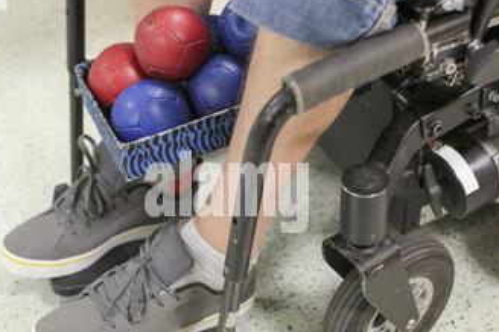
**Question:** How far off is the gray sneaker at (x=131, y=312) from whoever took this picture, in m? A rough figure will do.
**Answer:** 1.49 metres.

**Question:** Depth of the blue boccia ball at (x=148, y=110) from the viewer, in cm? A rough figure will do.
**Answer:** 143 centimetres.

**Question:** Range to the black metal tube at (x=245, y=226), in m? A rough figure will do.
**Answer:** 1.29 metres.

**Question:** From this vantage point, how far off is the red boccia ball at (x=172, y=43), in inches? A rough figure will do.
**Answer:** 57 inches.

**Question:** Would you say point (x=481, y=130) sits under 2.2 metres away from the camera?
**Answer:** Yes.

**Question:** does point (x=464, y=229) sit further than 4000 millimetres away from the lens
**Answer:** No.

